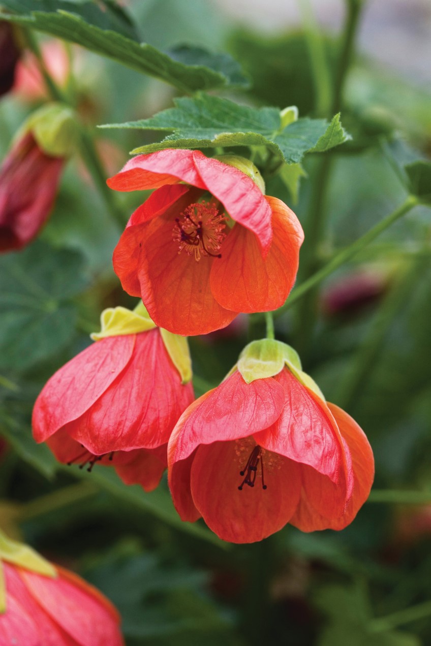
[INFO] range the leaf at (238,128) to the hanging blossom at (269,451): 80 mm.
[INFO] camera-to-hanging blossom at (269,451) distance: 252 mm.
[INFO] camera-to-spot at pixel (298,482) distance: 248 mm.
